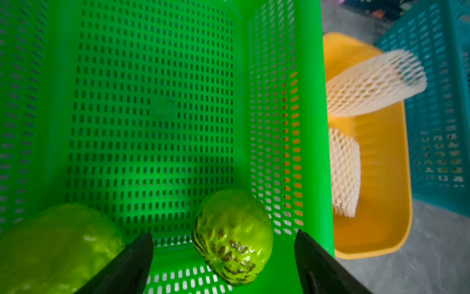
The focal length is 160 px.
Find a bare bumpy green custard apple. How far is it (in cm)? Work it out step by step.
Pixel: (232, 232)
Edges: (199, 207), (267, 260)
Apparent size = sqrt((267 - 199)^2 + (260 - 207)^2) = 86 px
Physical size ≈ 6.9 cm
Depth = focal length * physical size / apparent size = 160 * 6.9 / 86 = 12.8 cm
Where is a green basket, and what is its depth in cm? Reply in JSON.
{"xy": [164, 102], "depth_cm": 18.7}
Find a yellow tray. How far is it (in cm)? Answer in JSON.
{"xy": [371, 235], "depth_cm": 21.3}
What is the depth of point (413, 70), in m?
0.191
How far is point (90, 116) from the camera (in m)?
0.164
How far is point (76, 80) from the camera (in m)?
0.164
